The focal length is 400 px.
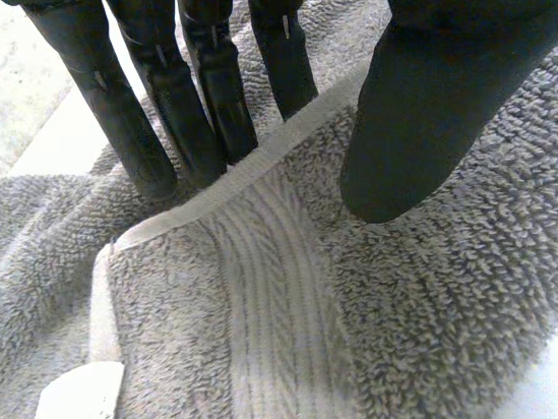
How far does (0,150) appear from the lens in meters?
0.51

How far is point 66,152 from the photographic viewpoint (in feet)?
1.50

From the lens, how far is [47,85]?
21.78 inches

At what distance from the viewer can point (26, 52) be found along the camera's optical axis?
533 millimetres

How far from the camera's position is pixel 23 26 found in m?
0.53

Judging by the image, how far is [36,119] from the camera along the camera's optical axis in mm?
540

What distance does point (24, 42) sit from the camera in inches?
20.90

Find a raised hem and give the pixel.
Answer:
(249, 166)

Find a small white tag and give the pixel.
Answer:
(76,416)

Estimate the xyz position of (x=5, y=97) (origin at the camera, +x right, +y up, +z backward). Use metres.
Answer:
(-0.362, 0.149, -0.513)

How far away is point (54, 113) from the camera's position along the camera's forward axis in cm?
55.3
